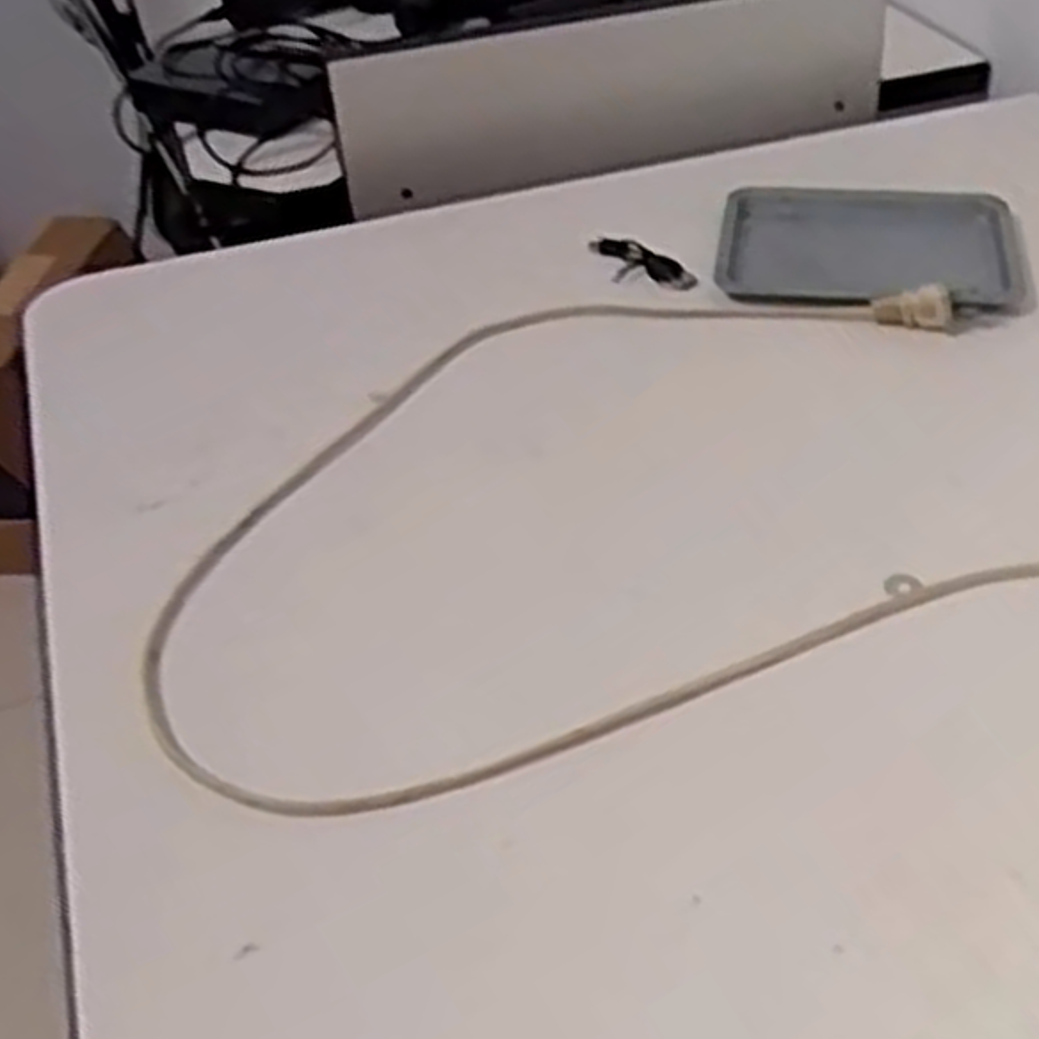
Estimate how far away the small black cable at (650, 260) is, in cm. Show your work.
Endpoints: (589, 247), (696, 277)
Physical size ≈ 6.4 cm
Size in the image = √((696 - 589)² + (277 - 247)²) = 111 px
Focal length ≈ 1370 px
Distance from the camera = focal length · physical size / size in the image = 1370 · 6.4 / 111 = 79.0 cm
